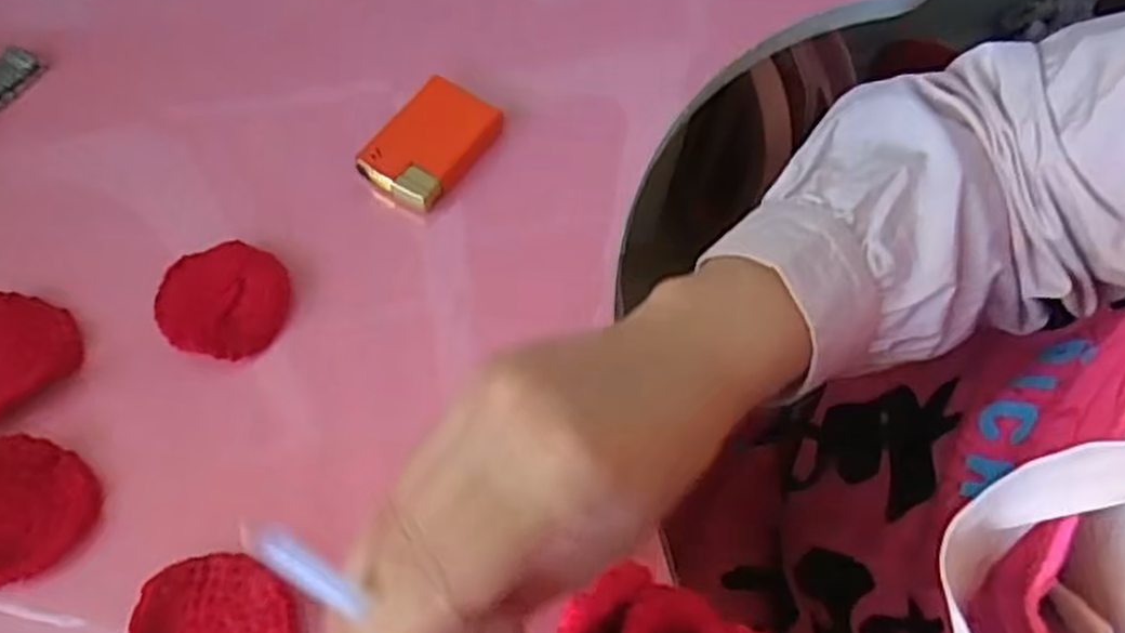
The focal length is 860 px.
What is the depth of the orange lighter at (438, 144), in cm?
36.1
